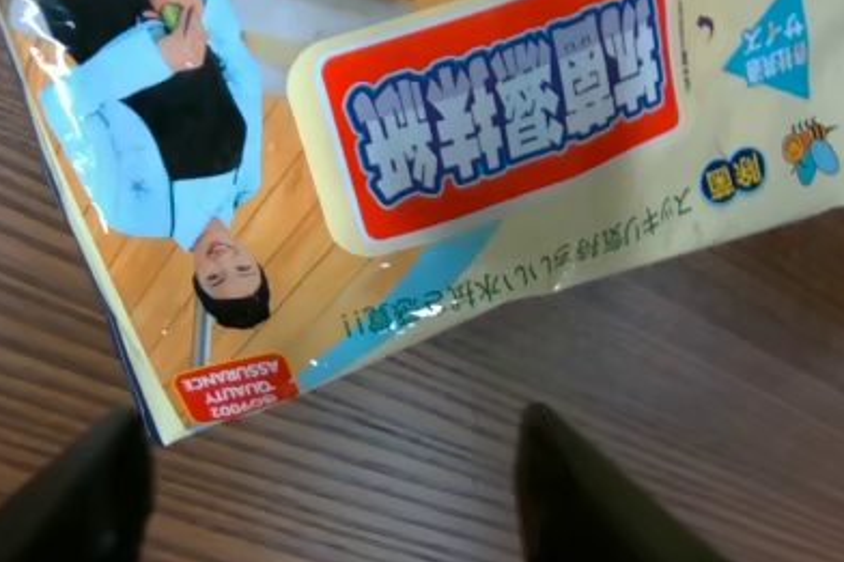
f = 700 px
Q: How far should you strafe to line up with the packet at x=466, y=57? Use m.
A: 0.028 m to the right
Q: In this wrist-cam shot, should you move up or down to point straight at the packet at x=466, y=57?
A: up
Q: Let me know the depth of the packet at x=466, y=57. Use m.
A: 0.148 m
